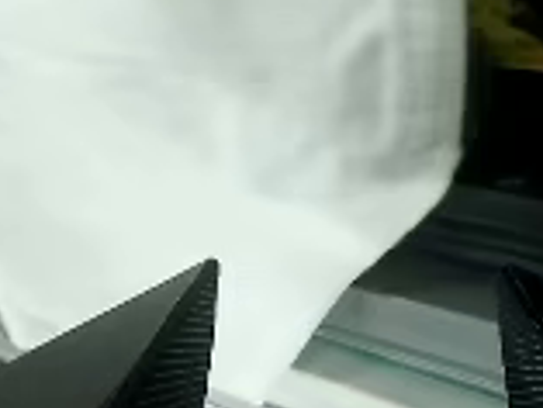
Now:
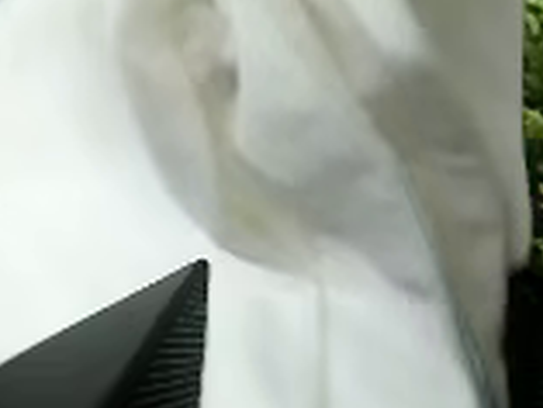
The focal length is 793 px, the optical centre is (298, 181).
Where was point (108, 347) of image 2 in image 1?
on the gripper
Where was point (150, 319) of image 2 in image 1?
on the gripper
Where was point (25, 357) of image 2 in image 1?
on the gripper
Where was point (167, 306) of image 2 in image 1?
on the gripper
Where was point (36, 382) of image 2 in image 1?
on the gripper
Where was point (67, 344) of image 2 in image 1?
on the gripper
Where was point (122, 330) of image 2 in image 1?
on the gripper
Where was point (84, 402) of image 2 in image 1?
on the gripper
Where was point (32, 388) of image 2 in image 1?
on the gripper
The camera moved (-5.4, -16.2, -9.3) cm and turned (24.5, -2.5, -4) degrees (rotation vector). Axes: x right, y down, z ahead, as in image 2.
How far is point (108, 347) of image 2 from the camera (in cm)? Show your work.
Same point in image 1: it moves with the camera, so can't triangulate
Depth by eye ≈ 13.1 cm
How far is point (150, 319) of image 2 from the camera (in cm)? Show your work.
Same point in image 1: it moves with the camera, so can't triangulate
Depth by eye ≈ 14.3 cm
